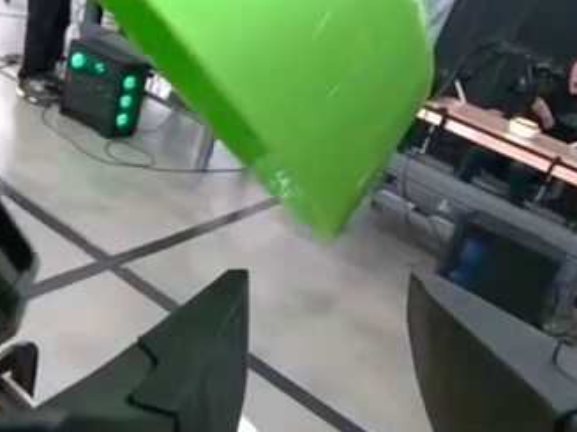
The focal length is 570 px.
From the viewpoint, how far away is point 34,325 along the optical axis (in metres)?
1.88

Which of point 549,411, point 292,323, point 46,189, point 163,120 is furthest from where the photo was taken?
point 163,120

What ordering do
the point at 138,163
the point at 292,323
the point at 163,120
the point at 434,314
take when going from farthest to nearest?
the point at 163,120
the point at 138,163
the point at 292,323
the point at 434,314

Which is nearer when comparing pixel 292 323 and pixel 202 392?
pixel 202 392

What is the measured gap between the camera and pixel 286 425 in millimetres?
1786

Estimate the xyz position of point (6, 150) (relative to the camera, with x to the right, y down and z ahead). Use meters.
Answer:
(-1.453, -0.336, 2.909)

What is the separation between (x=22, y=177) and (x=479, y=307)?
2.94m

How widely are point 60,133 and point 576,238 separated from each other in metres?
2.75

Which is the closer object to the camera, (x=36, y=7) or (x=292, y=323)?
(x=292, y=323)

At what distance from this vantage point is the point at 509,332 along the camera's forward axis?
7.9cm

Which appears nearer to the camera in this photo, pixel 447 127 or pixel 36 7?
pixel 447 127

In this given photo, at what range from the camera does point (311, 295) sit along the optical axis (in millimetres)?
2526

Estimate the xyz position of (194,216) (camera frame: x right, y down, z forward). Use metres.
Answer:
(-0.479, -0.001, 2.928)

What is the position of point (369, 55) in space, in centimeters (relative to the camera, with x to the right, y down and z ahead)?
(1.4, -2.8, 10.0)

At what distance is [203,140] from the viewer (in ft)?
12.74

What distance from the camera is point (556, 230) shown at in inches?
90.66

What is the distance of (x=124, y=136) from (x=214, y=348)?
144.54 inches

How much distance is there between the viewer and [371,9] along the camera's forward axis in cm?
9.8

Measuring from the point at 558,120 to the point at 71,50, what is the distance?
2.76 meters

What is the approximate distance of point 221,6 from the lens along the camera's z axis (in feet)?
0.28

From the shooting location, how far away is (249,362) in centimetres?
199.1

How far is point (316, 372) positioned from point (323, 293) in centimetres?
55.3

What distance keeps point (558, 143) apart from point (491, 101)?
0.54m
